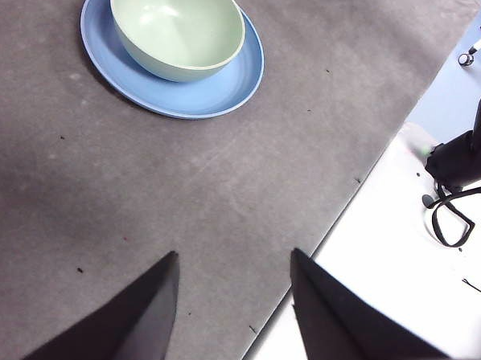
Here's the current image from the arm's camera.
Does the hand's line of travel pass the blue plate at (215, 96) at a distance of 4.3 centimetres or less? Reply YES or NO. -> YES.
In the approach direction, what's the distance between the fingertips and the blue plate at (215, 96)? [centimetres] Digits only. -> 31.4
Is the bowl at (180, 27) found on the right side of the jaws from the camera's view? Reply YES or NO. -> NO.
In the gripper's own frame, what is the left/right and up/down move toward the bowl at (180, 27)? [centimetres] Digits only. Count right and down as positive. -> (-6.7, -8.1)
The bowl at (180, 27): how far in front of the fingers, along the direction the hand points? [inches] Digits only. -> 14.4
